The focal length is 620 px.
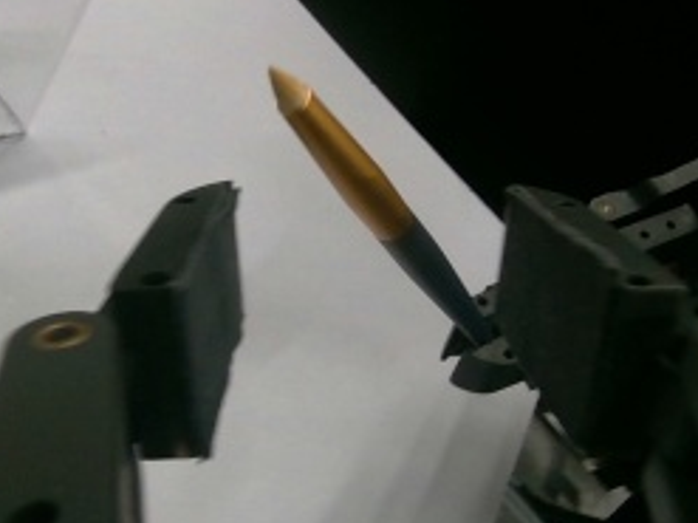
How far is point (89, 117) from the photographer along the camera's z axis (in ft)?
0.91

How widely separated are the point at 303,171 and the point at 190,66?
0.289 ft

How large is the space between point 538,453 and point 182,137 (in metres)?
1.48

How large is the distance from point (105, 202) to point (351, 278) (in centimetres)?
13.6

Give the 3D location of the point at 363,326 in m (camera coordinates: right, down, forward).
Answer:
(0.007, 0.034, 0.315)

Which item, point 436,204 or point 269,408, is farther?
point 436,204

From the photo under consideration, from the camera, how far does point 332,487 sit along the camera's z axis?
0.24 m

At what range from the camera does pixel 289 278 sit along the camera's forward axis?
0.30 m

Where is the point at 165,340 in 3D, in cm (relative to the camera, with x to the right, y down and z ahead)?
(-2.5, 1.1, 8.1)

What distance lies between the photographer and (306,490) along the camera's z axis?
229 millimetres

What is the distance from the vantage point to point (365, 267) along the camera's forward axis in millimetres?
350

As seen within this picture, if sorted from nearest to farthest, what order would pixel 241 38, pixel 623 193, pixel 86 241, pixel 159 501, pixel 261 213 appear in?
pixel 159 501 → pixel 623 193 → pixel 86 241 → pixel 261 213 → pixel 241 38

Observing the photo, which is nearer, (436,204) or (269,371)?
(269,371)

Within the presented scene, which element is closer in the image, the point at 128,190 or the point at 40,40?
the point at 40,40

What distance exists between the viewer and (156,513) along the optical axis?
0.19 m

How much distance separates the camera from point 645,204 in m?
0.21

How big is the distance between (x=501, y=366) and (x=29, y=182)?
0.611ft

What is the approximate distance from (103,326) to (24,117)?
194 millimetres

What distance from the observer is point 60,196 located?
9.41 inches

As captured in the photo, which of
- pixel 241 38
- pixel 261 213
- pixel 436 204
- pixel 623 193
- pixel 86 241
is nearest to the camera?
pixel 623 193

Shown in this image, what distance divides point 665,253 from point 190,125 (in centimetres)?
23.3

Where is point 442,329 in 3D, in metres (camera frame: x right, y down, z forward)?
(0.055, 0.040, 0.363)

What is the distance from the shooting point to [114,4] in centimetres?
34.7
